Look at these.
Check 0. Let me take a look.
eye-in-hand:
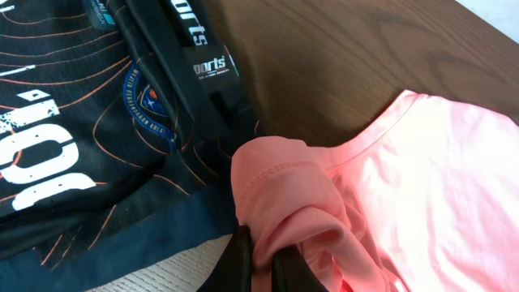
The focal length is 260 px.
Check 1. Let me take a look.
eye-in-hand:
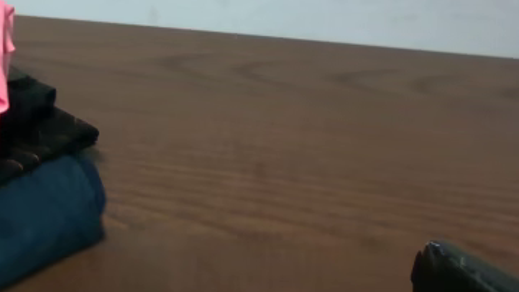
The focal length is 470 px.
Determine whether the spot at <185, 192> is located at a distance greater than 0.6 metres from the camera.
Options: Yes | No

No

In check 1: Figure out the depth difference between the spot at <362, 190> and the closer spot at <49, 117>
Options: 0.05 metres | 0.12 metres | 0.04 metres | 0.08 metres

0.08 metres

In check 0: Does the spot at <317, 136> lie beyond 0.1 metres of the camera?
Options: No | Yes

Yes

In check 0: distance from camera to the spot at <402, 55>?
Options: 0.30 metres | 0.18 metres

0.30 metres

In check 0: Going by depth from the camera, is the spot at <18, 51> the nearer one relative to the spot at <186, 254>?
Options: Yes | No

Yes

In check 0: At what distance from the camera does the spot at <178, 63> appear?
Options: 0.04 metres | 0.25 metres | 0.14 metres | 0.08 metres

0.14 metres

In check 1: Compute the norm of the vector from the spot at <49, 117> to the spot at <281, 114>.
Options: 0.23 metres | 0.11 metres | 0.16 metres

0.23 metres

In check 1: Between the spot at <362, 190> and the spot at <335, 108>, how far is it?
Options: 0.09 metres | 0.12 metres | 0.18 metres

0.12 metres

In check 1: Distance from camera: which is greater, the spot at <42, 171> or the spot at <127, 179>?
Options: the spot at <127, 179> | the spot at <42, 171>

the spot at <127, 179>

